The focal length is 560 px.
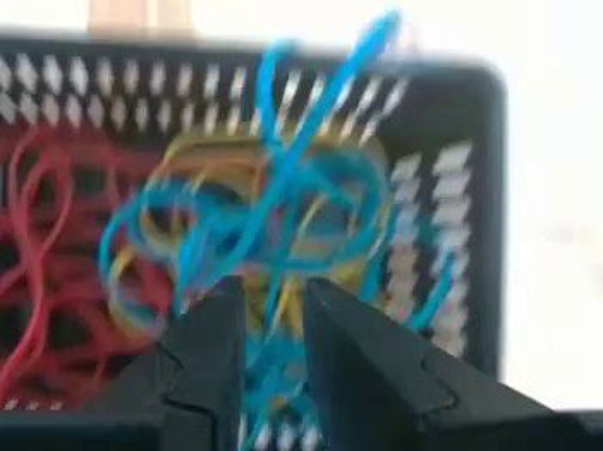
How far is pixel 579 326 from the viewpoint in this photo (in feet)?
0.658

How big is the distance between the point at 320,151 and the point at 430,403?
11.7 cm

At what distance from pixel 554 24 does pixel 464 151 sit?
88 mm

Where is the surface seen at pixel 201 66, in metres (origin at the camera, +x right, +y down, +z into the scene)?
(-0.024, -0.039, 0.133)

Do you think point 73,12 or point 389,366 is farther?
point 73,12

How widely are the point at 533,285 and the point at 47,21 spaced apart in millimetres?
185

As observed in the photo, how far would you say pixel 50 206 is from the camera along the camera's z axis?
165 millimetres

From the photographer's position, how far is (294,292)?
0.177 meters

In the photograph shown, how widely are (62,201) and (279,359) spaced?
0.084 m

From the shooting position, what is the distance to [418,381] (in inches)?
2.70

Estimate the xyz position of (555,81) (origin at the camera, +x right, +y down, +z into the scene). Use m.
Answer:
(0.086, -0.050, 0.202)

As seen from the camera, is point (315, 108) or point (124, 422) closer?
point (124, 422)

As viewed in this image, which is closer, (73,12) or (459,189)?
(459,189)

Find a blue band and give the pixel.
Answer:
(332, 93)

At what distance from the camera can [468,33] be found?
0.198 metres

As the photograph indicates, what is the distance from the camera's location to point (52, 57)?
126 mm

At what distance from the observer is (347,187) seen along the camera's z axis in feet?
0.578

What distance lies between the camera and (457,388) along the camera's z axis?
0.221 feet
